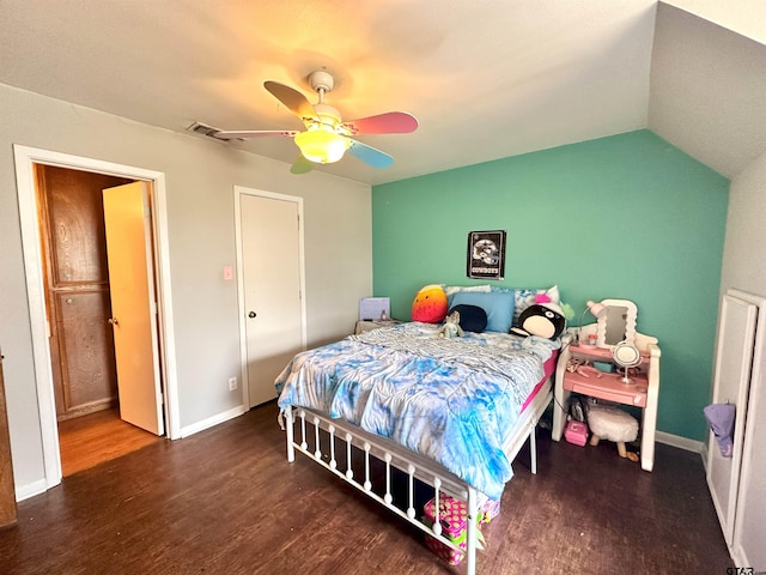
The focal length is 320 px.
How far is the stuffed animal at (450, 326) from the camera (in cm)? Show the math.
Edges: (452, 310), (452, 338)
True size ≈ 23.7 cm
Size in pixels = 338 - 310 = 28 px
Distance from the camera = focal length × true size / size in pixels = 320 × 23.7 / 28 = 270.9 cm
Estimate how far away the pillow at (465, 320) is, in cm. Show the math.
Edges: (447, 315), (487, 315)
True size ≈ 36.6 cm
Size in pixels = 487 - 447 = 40 px
Distance from the camera = focal length × true size / size in pixels = 320 × 36.6 / 40 = 292.8 cm
